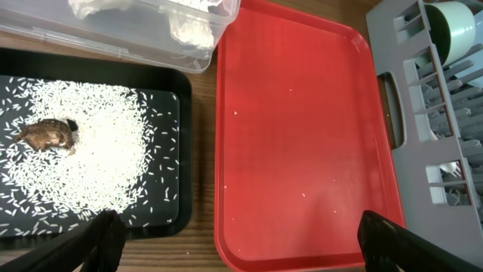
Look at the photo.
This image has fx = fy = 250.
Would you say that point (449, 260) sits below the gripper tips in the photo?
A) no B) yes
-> B)
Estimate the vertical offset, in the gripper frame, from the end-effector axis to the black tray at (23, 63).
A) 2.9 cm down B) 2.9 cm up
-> B)
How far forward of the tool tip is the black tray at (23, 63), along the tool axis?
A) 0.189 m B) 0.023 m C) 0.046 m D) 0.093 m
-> A)
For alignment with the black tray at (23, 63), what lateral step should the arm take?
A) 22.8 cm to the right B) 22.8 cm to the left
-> B)
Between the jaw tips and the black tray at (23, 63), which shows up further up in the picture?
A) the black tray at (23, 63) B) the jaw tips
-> A)
